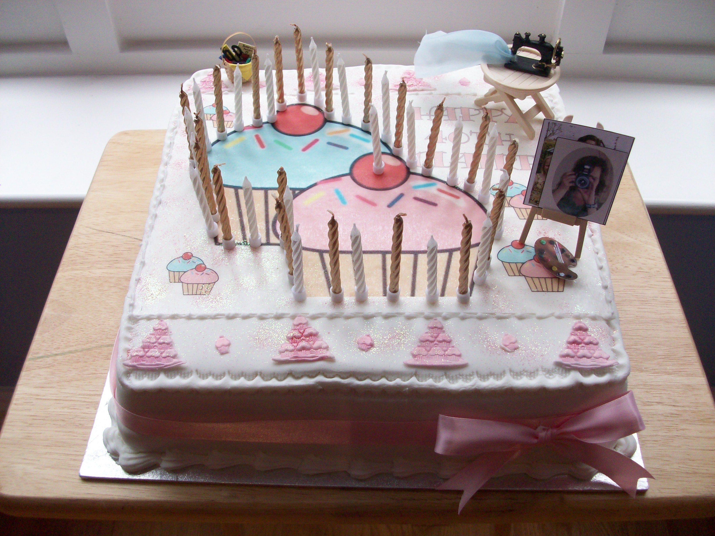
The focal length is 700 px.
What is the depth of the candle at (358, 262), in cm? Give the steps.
Opposite edges: (355, 225), (361, 301)
Real span ≈ 4.5 cm
Span in the image = √((361 - 355)² + (301 - 225)²) = 76 px
Depth = focal length × real span / span in the image = 700 × 4.5 / 76 = 41.4 cm
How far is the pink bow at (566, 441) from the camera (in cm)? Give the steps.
Opposite edges: (435, 452), (644, 425)
Real span ≈ 12.3 cm
Span in the image = √((644 - 435)² + (452 - 425)²) = 211 px
Depth = focal length × real span / span in the image = 700 × 12.3 / 211 = 40.8 cm
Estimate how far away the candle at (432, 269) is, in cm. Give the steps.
Opposite edges: (432, 236), (432, 303)
Real span ≈ 4.0 cm
Span in the image = 303 - 236 = 67 px
Depth = focal length × real span / span in the image = 700 × 4.0 / 67 = 41.8 cm
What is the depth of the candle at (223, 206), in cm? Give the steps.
Opposite edges: (214, 164), (229, 248)
Real span ≈ 5.4 cm
Span in the image = √((229 - 214)² + (248 - 164)²) = 85 px
Depth = focal length × real span / span in the image = 700 × 5.4 / 85 = 44.5 cm
